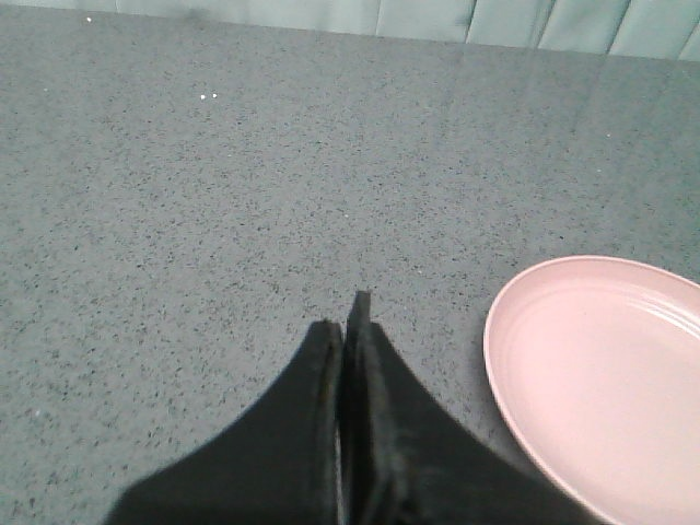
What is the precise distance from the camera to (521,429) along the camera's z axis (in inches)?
11.77

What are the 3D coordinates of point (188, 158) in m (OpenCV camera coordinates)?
(-0.142, -0.070, 0.471)

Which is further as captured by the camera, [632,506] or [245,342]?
[245,342]

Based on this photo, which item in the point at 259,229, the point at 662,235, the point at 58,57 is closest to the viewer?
the point at 259,229

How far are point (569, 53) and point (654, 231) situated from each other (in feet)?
1.115

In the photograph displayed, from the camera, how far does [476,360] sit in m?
0.339

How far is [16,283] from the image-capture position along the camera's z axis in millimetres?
355

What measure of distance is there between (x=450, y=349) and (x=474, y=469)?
286mm

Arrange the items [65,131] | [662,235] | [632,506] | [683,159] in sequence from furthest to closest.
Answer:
[683,159]
[65,131]
[662,235]
[632,506]

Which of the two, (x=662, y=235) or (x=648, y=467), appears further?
(x=662, y=235)

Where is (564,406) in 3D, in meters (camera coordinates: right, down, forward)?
(0.126, 0.099, 0.318)

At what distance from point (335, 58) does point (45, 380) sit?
46.5 cm

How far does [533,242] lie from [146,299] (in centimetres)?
29.0

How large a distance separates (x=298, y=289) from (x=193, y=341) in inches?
3.04

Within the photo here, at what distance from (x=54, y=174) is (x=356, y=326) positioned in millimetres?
409

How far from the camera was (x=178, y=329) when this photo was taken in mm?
339

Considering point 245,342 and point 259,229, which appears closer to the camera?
point 245,342

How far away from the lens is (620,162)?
519mm

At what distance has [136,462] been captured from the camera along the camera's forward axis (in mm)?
278

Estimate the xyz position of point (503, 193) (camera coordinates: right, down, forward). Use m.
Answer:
(0.134, -0.039, 0.470)

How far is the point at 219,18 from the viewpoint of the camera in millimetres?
671

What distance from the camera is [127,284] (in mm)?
362

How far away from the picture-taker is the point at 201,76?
578mm
